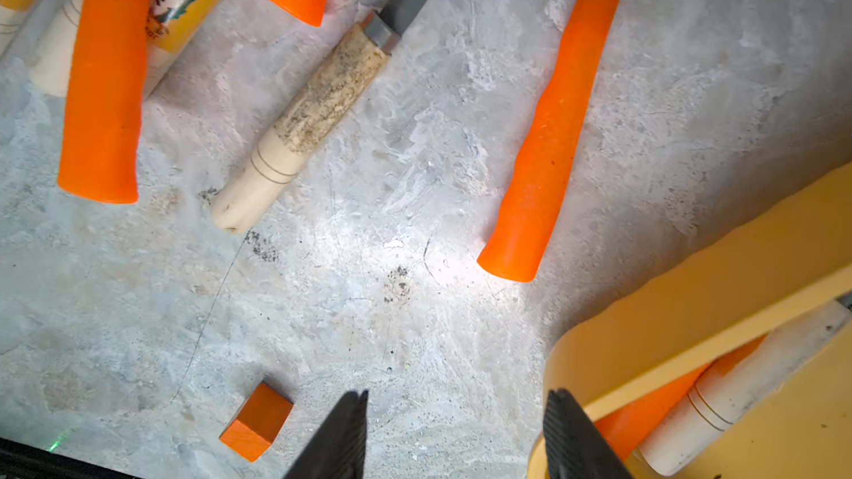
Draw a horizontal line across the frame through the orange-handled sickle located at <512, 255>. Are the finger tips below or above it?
In the frame, the finger tips are below the orange-handled sickle located at <512, 255>.
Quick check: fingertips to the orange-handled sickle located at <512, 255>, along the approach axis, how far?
Still 9.7 cm.
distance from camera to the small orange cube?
Approximately 25.5 cm.
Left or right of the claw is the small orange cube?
The answer is left.
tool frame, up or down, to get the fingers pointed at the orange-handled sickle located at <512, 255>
Move down.
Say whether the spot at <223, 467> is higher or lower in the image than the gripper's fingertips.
In the image, the spot at <223, 467> appears lower than the gripper's fingertips.
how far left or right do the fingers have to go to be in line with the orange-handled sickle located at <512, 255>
Something like 3.1 cm right.
